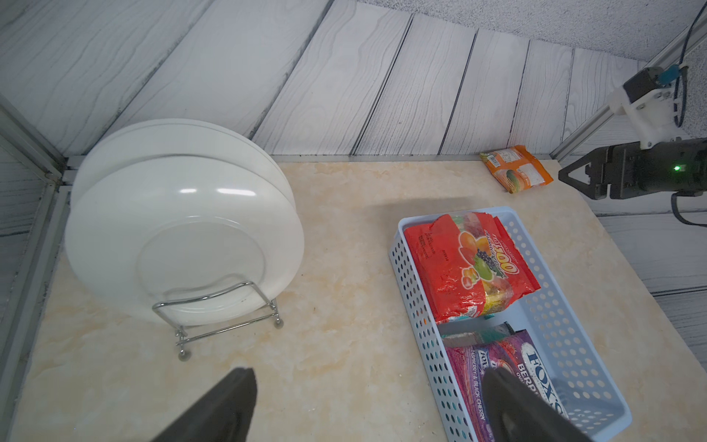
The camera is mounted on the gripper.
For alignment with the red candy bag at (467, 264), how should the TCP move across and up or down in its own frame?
145 mm right; 101 mm down
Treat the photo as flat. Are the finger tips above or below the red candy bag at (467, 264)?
below
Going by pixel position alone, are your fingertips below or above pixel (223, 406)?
above
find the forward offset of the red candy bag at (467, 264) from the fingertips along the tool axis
223 mm
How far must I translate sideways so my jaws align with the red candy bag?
145 mm right
